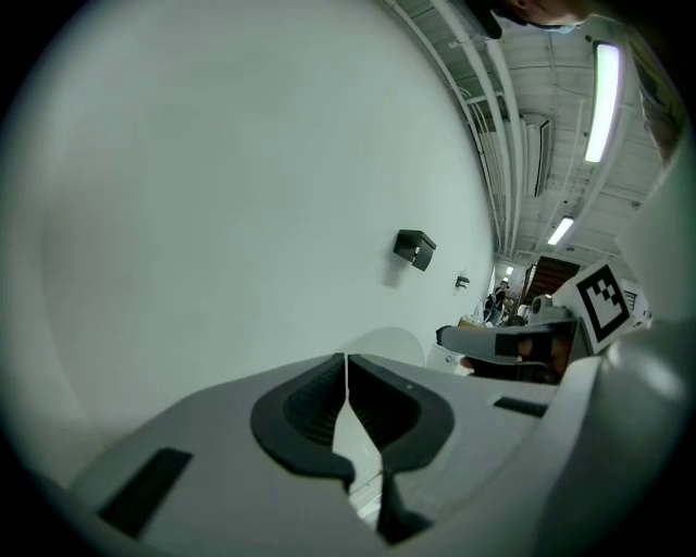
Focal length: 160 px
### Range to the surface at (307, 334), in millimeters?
About 476 millimeters from the camera.

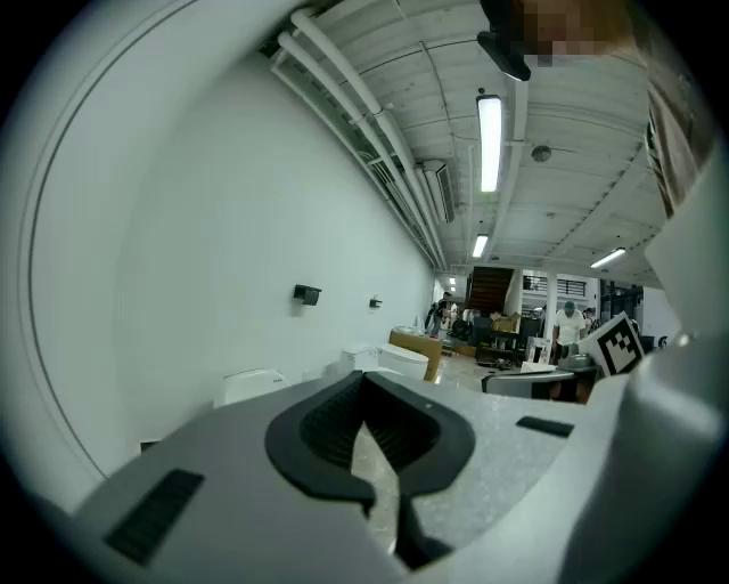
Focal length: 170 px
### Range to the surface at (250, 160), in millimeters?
About 767 millimeters from the camera.

